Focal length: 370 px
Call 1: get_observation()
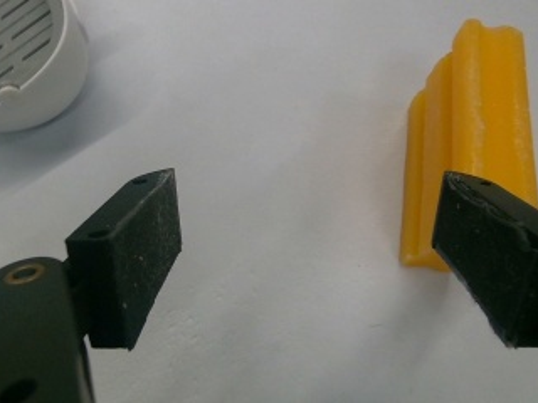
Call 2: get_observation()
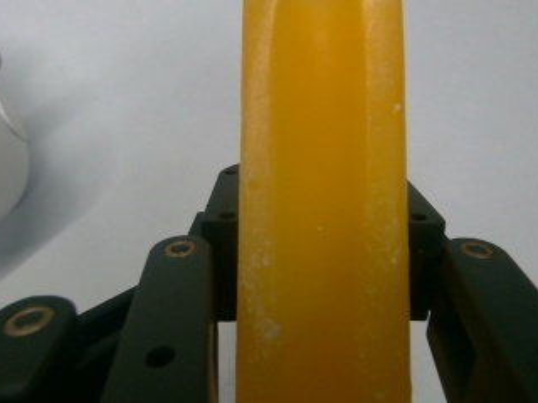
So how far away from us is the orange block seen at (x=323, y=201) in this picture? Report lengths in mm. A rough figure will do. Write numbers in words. Seventy-one millimetres.
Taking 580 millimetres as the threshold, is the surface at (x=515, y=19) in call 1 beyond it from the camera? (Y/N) N.
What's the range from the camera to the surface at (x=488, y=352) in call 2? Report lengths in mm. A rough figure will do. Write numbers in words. Fifty-five millimetres.
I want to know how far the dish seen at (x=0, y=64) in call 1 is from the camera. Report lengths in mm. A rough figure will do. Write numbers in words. One hundred ninety-four millimetres.
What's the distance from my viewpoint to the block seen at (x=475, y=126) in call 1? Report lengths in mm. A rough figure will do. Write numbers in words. One hundred forty-five millimetres.
